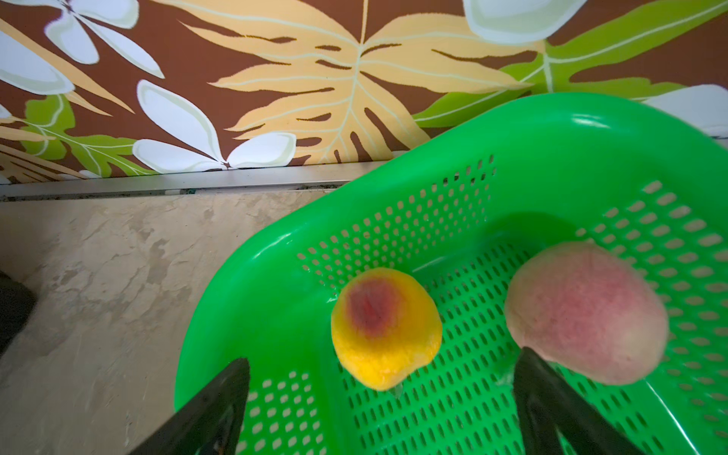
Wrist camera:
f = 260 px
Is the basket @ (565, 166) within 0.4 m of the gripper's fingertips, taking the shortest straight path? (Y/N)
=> Y
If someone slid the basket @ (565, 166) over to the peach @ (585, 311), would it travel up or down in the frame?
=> down
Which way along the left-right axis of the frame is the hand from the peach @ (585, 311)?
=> left
